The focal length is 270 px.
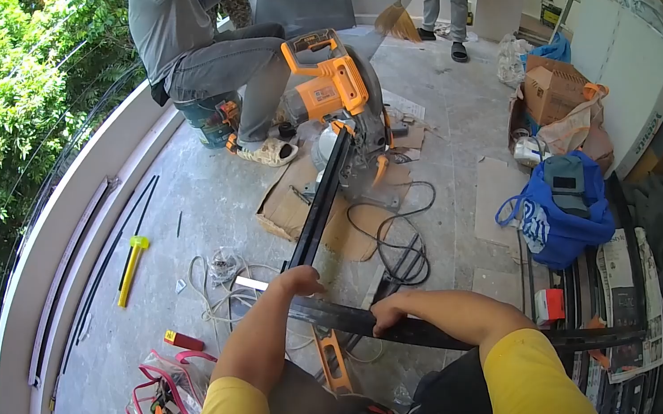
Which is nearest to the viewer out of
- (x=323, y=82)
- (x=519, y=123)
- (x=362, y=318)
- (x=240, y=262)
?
(x=362, y=318)

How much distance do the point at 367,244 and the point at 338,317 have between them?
28.9 cm

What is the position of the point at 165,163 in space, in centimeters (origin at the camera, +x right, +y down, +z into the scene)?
(-84.2, -22.1, 119.2)

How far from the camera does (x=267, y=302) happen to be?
0.434 m

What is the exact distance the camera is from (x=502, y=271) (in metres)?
0.718

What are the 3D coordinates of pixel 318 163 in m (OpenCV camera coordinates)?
(-0.047, -0.157, 0.982)

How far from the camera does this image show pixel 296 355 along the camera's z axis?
2.180ft

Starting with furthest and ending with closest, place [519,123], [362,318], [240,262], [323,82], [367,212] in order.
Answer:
[519,123], [367,212], [240,262], [323,82], [362,318]

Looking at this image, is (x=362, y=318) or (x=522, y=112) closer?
(x=362, y=318)

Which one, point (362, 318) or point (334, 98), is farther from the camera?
point (334, 98)

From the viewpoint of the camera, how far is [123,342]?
67.3cm

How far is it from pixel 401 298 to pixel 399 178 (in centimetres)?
54.3

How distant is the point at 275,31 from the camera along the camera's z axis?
101.7cm

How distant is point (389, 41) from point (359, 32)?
29.1cm

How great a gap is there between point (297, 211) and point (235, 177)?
334mm

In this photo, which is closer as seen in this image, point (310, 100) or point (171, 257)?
point (310, 100)

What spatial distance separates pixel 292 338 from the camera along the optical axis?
2.287 feet

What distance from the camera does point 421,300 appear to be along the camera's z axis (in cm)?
45.0

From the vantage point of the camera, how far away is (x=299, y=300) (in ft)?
2.161

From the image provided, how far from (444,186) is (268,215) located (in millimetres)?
635

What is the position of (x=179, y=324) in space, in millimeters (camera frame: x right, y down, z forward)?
(-486, 383, 724)

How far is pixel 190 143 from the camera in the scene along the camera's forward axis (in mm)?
1245

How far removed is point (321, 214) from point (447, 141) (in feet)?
2.101
